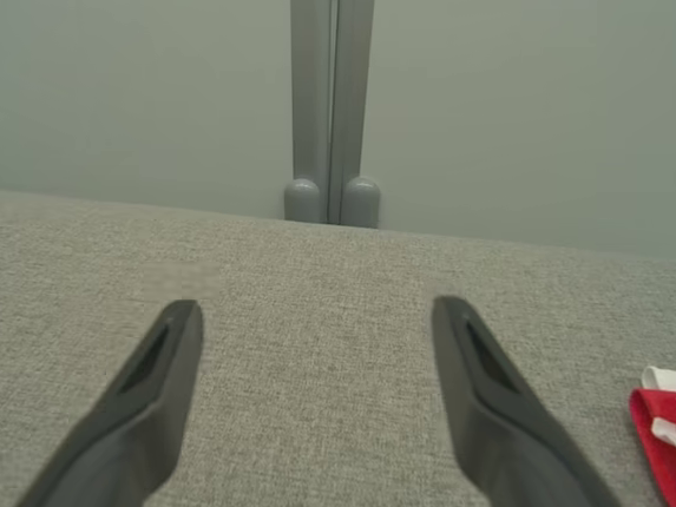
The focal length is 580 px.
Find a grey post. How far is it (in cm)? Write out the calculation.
Position in the image: (334, 24)
Edges: (291, 36), (372, 37)
Size in pixels = √((372 - 291)² + (37 - 36)²) = 81 px
Actual size ≈ 7.0 cm
Depth = focal length × actual size / size in pixels = 580 × 7.0 / 81 = 50.1 cm
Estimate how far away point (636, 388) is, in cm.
18.8
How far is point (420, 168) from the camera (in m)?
0.56
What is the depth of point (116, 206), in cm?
32.5
